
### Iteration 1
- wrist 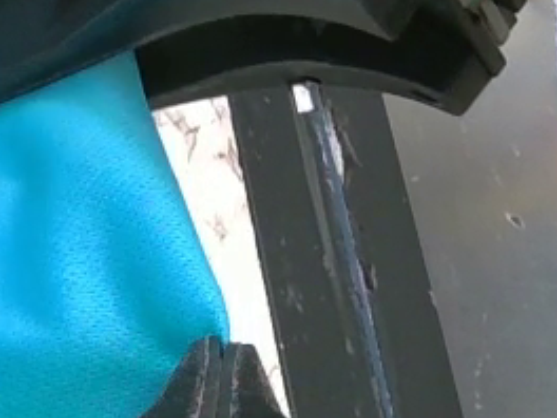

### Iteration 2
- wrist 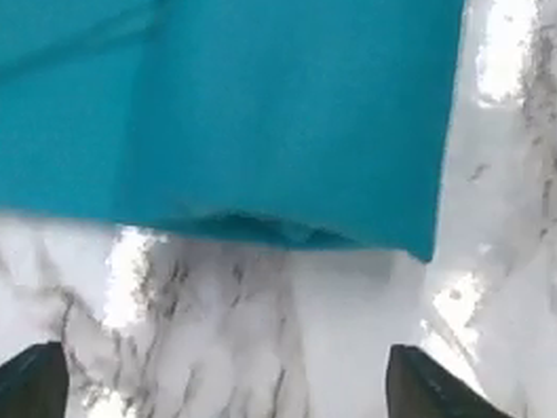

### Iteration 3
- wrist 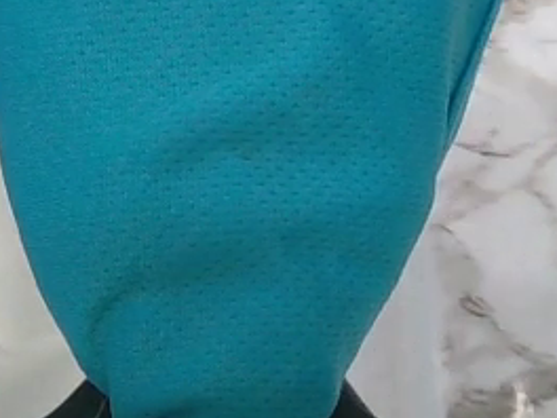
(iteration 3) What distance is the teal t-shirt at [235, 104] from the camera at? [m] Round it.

about 0.09 meters

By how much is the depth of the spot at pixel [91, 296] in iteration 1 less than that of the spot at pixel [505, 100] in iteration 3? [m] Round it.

0.21 meters

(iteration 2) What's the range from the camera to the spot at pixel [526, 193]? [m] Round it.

about 0.25 meters

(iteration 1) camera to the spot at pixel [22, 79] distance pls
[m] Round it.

about 0.19 meters

